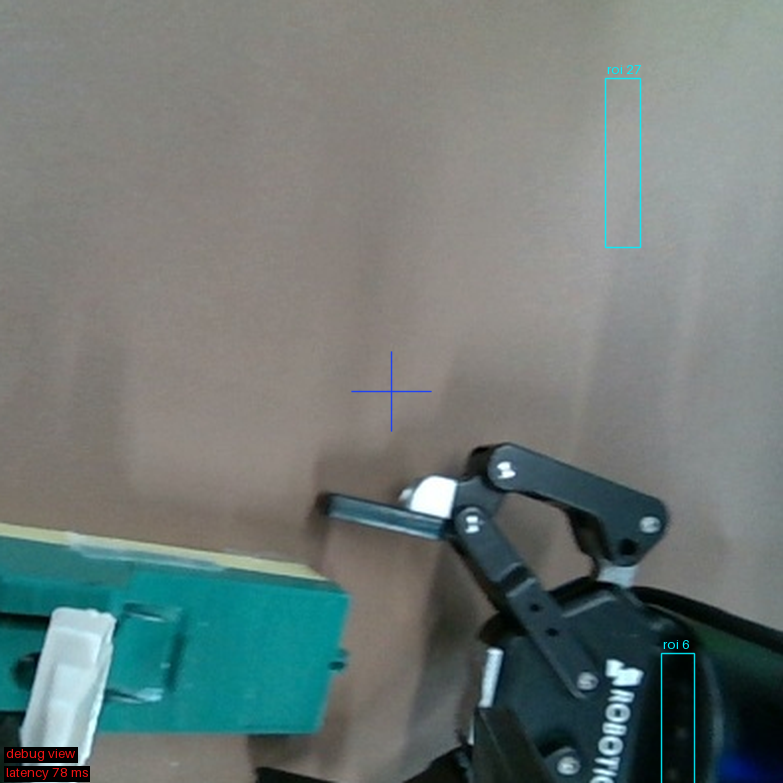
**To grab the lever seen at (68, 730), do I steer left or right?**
To center on the lever seen at (68, 730), the arm must translate left.

